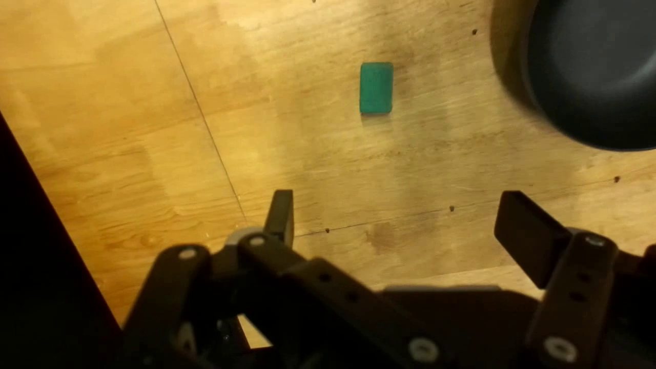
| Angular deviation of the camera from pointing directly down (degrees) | 22 |
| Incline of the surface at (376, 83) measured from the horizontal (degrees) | 6 |
